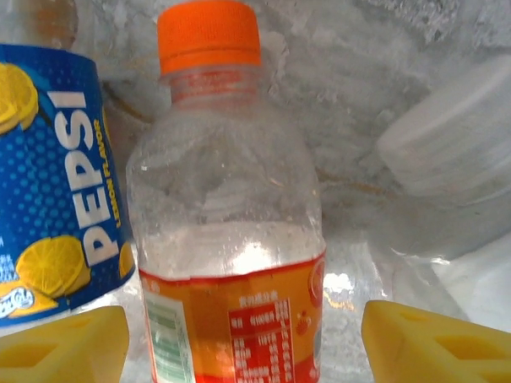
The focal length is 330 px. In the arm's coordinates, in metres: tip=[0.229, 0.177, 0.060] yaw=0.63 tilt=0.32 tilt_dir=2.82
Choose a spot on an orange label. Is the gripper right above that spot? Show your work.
Orange label: at (211, 325)
Going straight down, the gripper lands at: (245, 319)
Error right in the image ≈ -0.004 m
Error up in the image ≈ 0.009 m
Image right, in the arm's axes = (cos(yaw), sin(yaw)) = (cos(0.63), sin(0.63)) = (0.808, 0.589)
Image up, in the arm's axes = (-sin(yaw), cos(yaw)) = (-0.589, 0.808)
Move = error right × image right + error up × image up = -0.004 × (0.808, 0.589) + 0.009 × (-0.589, 0.808) = (-0.009, 0.005) m
Target = tip + move = (0.229, 0.177) + (-0.009, 0.005) = (0.220, 0.182) m
Length of the move = √((-0.009)² + 0.005²) = 0.010 m
Lined up (within 0.02 m)? 0.010 < 0.02, so yes
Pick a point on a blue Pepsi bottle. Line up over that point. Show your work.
Blue Pepsi bottle: at (38, 202)
Going straight down, the gripper lands at: (245, 319)
Error right in the image ≈ -0.057 m
Error up in the image ≈ 0.034 m
Image right, in the arm's axes = (cos(yaw), sin(yaw)) = (cos(0.63), sin(0.63)) = (0.808, 0.589)
Image up, in the arm's axes = (-sin(yaw), cos(yaw)) = (-0.589, 0.808)
Move = error right × image right + error up × image up = -0.057 × (0.808, 0.589) + 0.034 × (-0.589, 0.808) = (-0.066, -0.006) m
Target = tip + move = (0.229, 0.177) + (-0.066, -0.006) = (0.163, 0.171) m
Length of the move = √((-0.066)² + (-0.006)²) = 0.066 m
Lined up before the move (within 0.02 m)? 0.066 ≥ 0.02, so no
